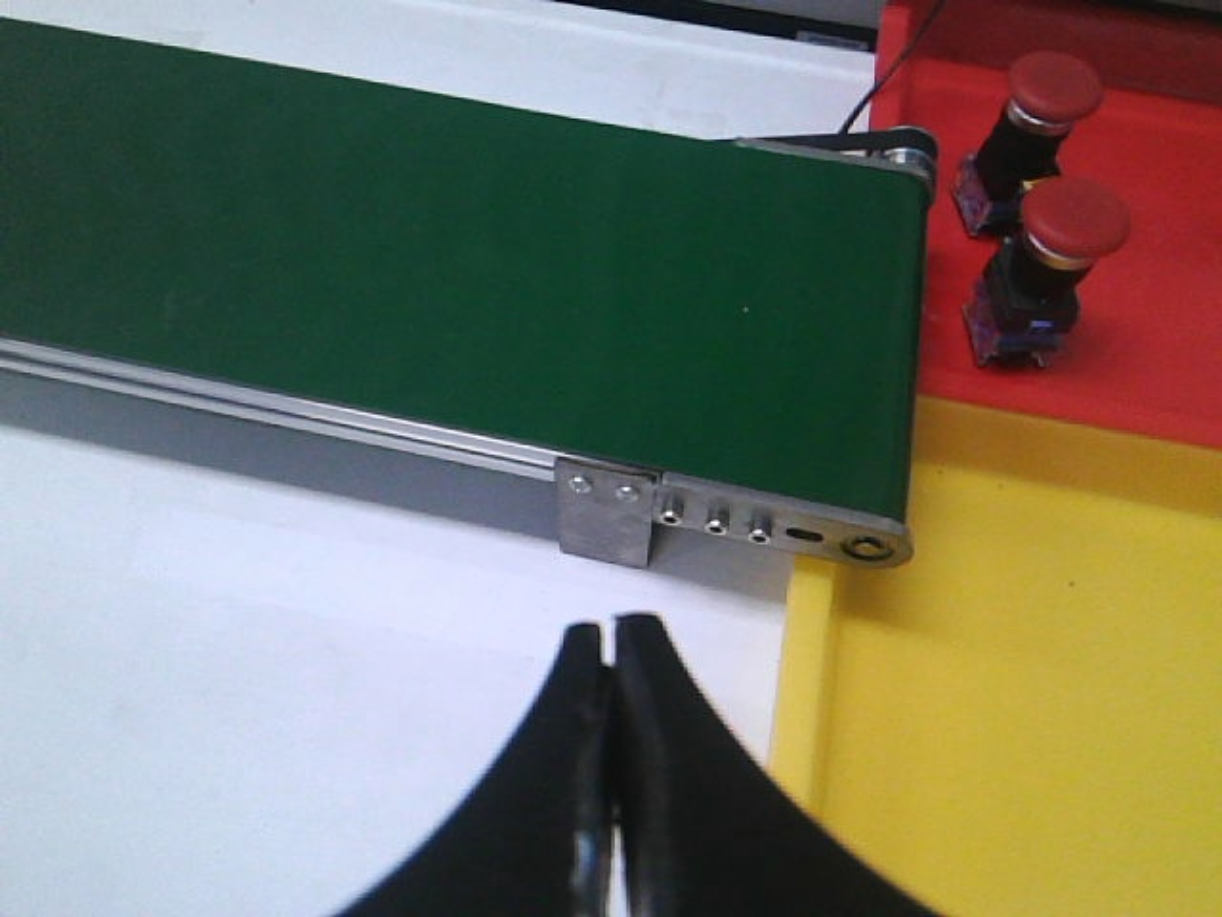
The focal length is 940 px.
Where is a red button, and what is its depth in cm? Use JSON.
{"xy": [1054, 86], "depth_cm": 38.2}
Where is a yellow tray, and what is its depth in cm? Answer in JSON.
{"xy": [999, 705], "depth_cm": 32.7}
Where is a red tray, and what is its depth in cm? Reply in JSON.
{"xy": [1138, 363], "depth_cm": 40.3}
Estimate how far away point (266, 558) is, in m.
0.353
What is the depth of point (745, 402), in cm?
30.9
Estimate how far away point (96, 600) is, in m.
0.344
